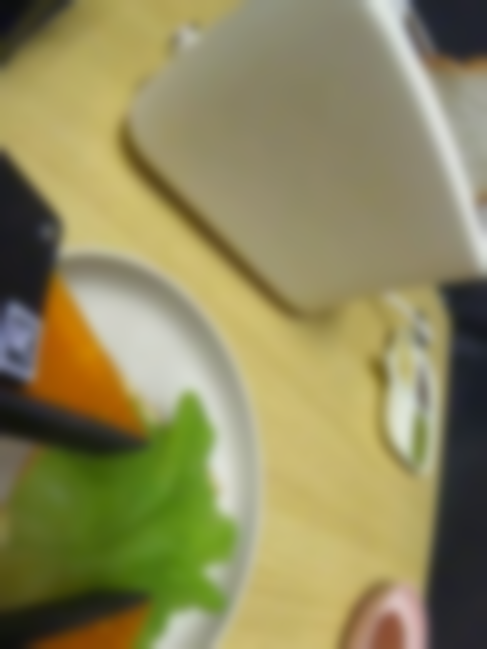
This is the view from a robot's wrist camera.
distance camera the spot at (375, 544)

41 cm

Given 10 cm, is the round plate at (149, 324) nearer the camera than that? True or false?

false

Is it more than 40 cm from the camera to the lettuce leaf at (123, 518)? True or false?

false

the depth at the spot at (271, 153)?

22 cm

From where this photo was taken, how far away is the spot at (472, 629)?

47 cm

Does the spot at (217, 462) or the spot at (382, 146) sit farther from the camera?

the spot at (217, 462)

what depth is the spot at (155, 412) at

21 cm

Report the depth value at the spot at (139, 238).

25 cm

